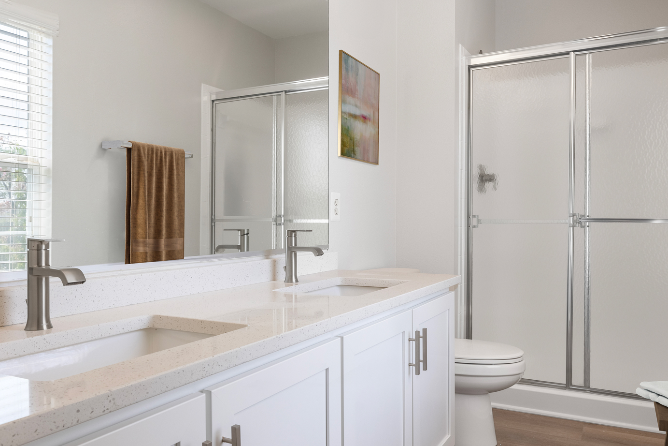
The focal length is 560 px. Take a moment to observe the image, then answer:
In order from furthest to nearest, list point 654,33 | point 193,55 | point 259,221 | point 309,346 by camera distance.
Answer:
point 654,33, point 259,221, point 193,55, point 309,346

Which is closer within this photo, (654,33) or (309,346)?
(309,346)

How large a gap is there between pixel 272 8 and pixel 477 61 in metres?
1.49

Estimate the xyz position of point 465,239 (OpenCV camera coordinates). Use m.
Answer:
(0.73, 0.09, 3.09)

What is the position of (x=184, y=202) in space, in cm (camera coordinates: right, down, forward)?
(-43, -6, 163)

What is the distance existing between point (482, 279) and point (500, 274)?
0.10 m

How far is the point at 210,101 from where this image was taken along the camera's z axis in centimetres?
171

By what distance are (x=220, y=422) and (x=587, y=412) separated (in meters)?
2.40

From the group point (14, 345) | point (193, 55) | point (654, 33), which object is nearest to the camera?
point (14, 345)

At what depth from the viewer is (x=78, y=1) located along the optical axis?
129cm

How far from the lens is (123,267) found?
1.44 metres

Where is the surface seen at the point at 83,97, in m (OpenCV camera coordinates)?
(-0.58, -0.29, 1.31)

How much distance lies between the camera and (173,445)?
2.93ft

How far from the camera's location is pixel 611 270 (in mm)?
2814

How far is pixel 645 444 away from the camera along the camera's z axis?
2.49 meters

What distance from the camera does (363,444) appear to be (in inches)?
60.3

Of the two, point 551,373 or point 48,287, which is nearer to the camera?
point 48,287

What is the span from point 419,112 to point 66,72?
6.65ft

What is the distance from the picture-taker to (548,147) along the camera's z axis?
9.60ft

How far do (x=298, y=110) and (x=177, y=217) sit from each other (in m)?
0.76

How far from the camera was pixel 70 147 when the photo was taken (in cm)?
128

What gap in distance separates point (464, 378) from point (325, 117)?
4.10 feet

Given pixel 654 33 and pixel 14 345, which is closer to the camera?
pixel 14 345
